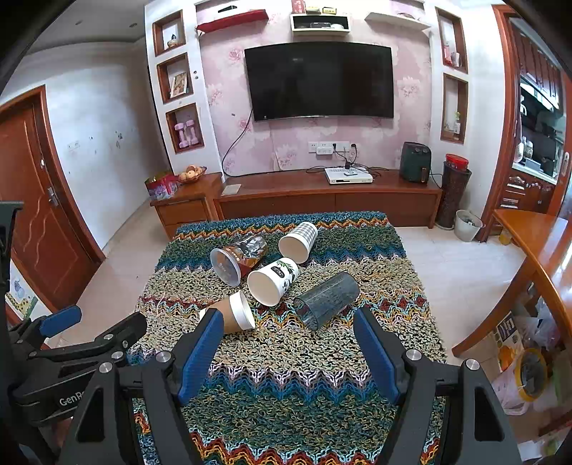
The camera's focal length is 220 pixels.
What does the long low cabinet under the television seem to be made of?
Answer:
It seems to be made of reddish-brown wood.
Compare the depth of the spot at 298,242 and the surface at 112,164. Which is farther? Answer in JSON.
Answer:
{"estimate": "surface at 112,164"}
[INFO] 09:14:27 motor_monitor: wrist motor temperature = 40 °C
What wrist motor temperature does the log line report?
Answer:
The log line reports 40 °C.
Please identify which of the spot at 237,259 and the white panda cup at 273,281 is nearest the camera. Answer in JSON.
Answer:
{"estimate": "white panda cup"}
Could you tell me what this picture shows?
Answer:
It shows a robot gripper with blue pads facing several cups lying on a patterned cloth, in a living room with a wall-mounted television.
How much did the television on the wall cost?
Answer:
I can't tell its price from the photo.
